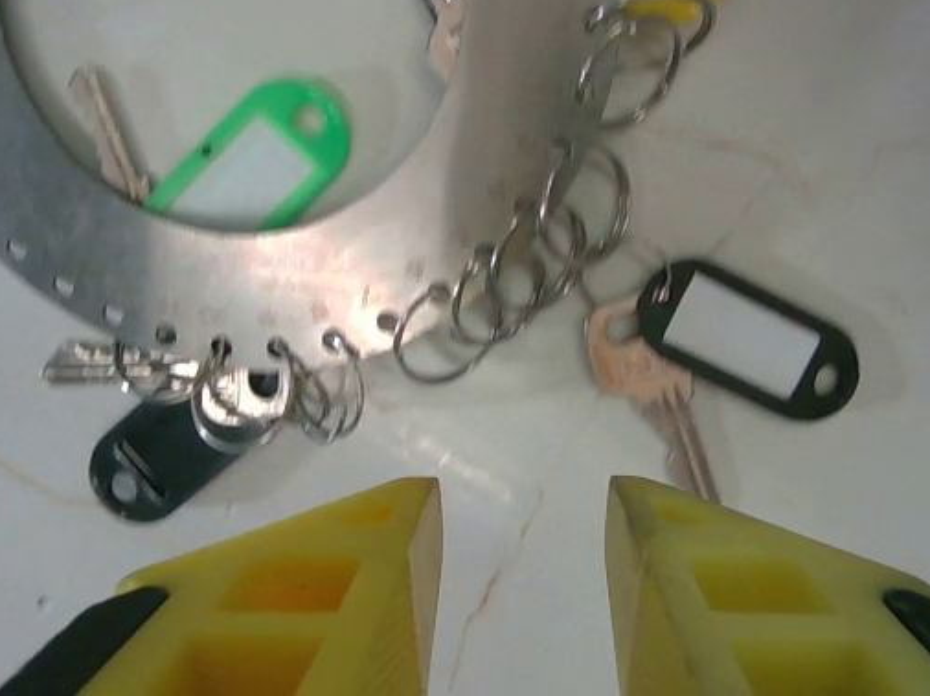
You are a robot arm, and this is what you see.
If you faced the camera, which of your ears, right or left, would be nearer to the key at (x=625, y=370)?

Left.

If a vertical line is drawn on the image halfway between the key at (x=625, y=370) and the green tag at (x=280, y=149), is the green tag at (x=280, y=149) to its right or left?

Left.

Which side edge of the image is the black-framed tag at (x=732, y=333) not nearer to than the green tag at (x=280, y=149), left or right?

Left.

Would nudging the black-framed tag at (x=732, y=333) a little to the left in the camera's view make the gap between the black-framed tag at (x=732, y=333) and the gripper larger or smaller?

Smaller.

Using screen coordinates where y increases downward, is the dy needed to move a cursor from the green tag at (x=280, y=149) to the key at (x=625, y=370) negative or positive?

Positive.

